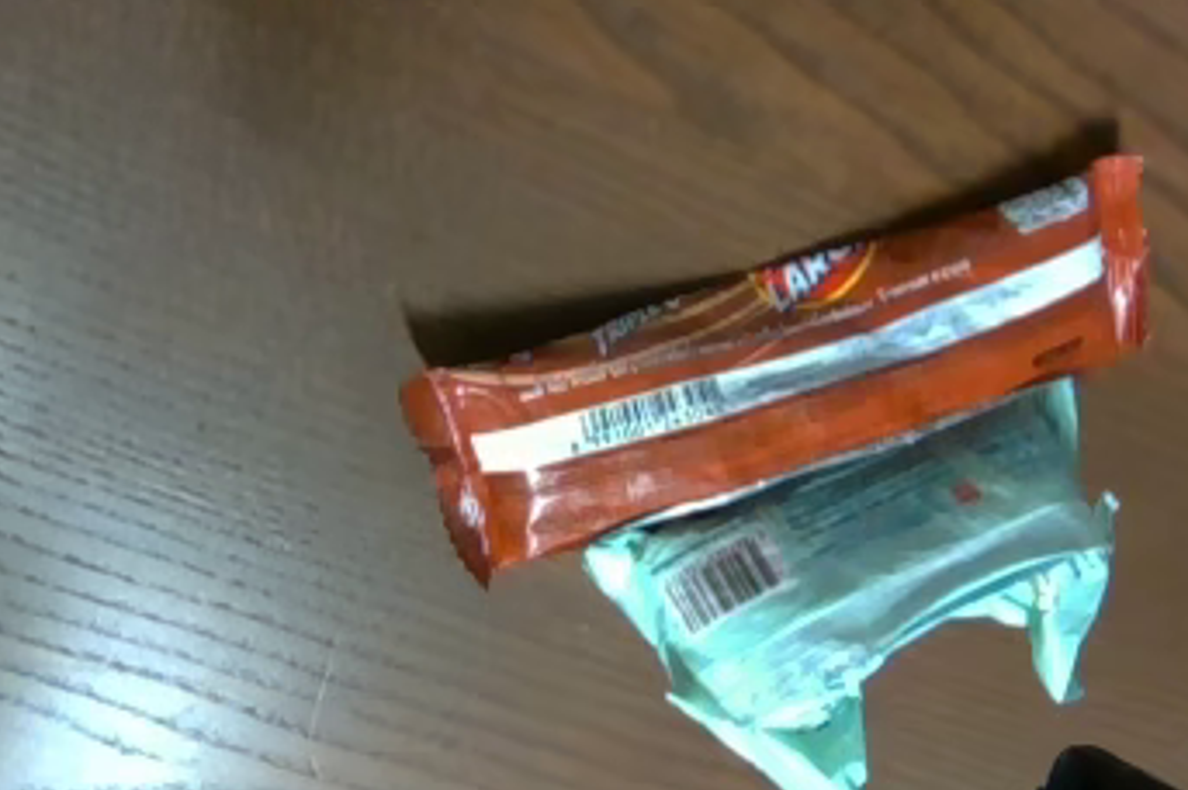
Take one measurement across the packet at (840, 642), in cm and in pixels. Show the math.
Actual size ≈ 10.1 cm
Endpoints: (673, 700), (1109, 549)
Size in pixels = √((1109 − 673)² + (700 − 549)²) = 461 px
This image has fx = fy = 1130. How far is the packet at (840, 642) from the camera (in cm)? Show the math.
Distance = focal length × actual size / size in pixels = 1130 × 10.1 / 461 = 24.8 cm
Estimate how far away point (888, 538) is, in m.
0.25
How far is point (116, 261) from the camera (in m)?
0.23
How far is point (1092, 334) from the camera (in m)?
0.26
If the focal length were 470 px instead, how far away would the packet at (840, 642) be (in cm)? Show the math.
Distance = focal length × actual size / size in pixels = 470 × 10.1 / 461 = 10.3 cm
